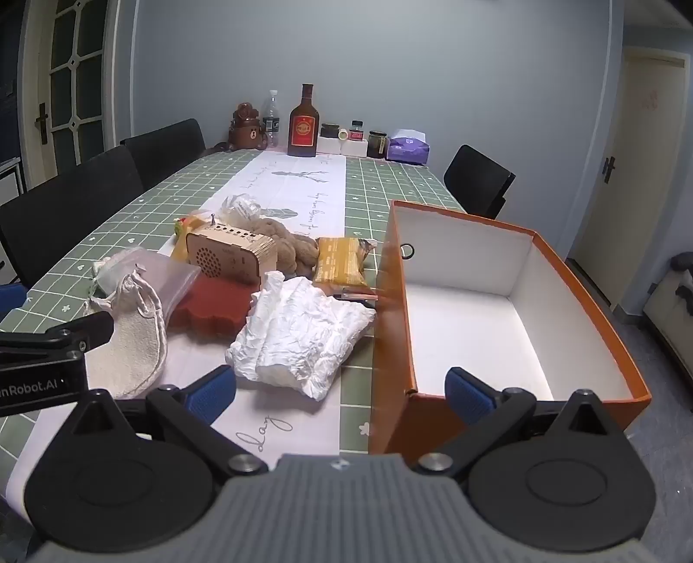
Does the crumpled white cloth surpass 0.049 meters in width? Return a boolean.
true

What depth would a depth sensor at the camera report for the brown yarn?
approx. 0.398 meters

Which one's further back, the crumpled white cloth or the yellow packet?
the yellow packet

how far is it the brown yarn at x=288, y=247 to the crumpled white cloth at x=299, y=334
approx. 0.147 meters

